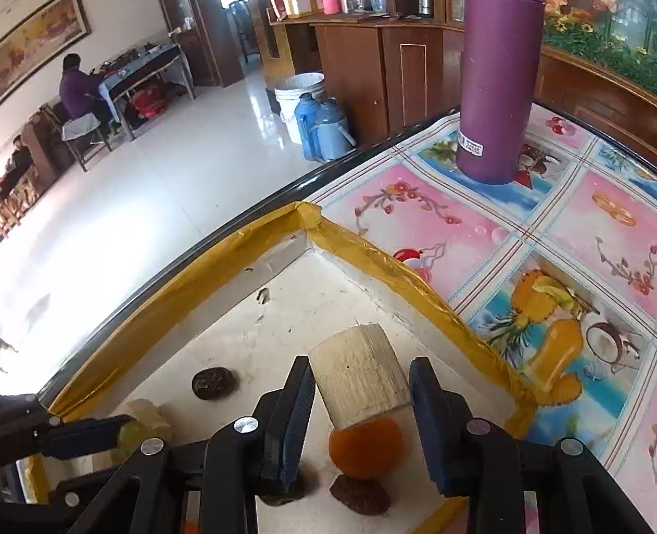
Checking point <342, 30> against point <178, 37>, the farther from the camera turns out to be point <178, 37>.
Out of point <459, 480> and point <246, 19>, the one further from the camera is point <246, 19>.
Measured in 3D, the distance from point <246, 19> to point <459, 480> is 4528 mm.
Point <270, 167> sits 1733 mm from the camera.
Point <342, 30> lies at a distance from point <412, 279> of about 1380 mm.
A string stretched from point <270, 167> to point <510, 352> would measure 1739 mm.
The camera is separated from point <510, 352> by 166 mm.
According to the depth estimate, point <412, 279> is 161 mm from the camera.
